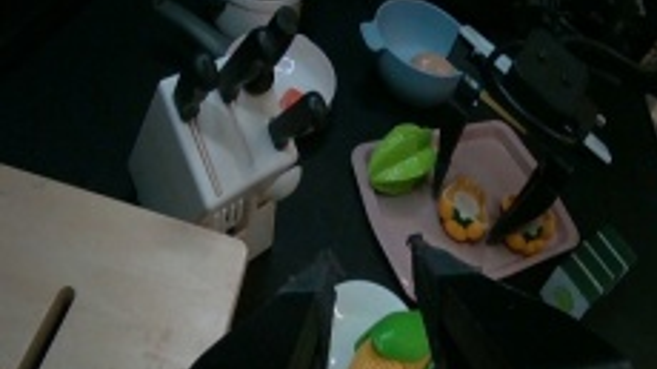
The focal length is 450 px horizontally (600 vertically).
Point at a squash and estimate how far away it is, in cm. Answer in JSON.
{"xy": [464, 224], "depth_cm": 39.9}
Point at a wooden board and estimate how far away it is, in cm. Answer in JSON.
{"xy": [75, 301], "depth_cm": 20.3}
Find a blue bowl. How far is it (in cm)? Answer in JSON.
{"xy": [421, 38], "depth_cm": 54.7}
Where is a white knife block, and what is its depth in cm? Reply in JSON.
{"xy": [224, 115], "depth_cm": 26.6}
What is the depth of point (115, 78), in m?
0.437
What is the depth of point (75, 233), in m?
0.220
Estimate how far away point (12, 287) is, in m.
0.200
